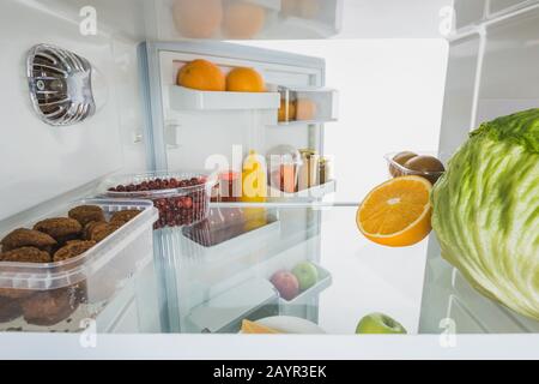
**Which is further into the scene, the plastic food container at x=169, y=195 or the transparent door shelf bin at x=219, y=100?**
transparent door shelf bin

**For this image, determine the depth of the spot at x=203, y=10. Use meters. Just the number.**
0.560

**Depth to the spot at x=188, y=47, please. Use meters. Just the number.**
0.679

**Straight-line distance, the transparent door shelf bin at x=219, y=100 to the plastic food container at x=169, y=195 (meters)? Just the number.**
0.183

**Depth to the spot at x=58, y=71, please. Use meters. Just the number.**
0.462

